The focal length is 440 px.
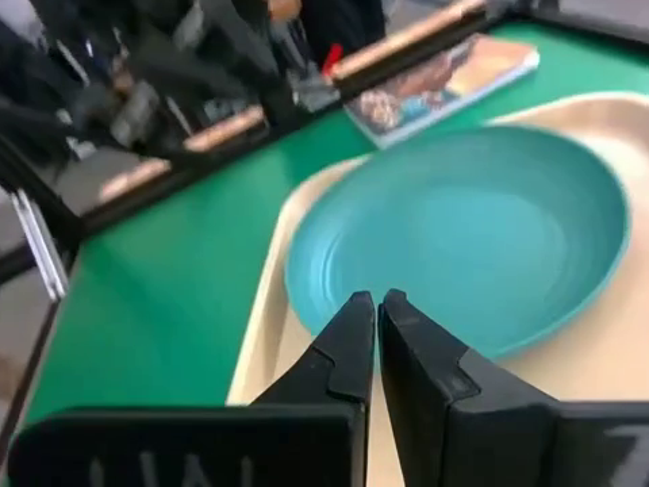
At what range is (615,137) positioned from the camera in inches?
14.40

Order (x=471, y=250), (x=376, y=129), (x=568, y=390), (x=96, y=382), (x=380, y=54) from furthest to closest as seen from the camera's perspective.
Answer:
(x=380, y=54) > (x=376, y=129) > (x=96, y=382) > (x=471, y=250) > (x=568, y=390)

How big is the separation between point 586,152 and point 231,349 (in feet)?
1.047

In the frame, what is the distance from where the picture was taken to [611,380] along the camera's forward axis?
23.4 centimetres

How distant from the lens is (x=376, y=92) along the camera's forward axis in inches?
23.73

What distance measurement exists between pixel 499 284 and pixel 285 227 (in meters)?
0.210

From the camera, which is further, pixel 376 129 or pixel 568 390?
pixel 376 129

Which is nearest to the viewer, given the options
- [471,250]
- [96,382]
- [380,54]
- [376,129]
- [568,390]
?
[568,390]

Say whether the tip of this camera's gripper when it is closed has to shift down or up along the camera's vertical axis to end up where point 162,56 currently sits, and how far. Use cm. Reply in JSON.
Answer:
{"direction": "up", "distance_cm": 12.7}

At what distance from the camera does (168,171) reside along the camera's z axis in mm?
682

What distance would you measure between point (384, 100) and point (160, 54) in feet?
1.223

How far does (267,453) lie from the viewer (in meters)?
0.035

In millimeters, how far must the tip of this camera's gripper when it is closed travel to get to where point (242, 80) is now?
210

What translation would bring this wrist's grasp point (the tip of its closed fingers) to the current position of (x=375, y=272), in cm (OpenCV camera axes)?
(2.6, 0.6, 24.4)

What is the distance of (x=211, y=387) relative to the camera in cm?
35.5

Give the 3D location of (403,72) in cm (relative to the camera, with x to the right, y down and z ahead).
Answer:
(11.3, -24.3, 61.5)

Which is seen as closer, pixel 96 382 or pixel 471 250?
pixel 471 250

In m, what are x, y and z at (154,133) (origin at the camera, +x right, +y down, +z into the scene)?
(-0.115, -0.075, 0.300)

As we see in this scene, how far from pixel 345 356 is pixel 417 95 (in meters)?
0.531

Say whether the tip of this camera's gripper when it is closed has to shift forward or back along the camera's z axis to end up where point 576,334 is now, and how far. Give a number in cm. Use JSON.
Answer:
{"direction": "forward", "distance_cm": 15.0}

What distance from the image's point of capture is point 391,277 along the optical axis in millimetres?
344

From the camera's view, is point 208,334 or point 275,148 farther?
point 275,148

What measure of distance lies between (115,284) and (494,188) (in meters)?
0.436

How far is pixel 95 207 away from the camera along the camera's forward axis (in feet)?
2.266

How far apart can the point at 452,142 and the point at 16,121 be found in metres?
0.535

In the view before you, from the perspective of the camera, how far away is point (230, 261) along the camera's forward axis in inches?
18.49

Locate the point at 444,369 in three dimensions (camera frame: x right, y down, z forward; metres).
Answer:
(0.018, 0.019, 0.065)
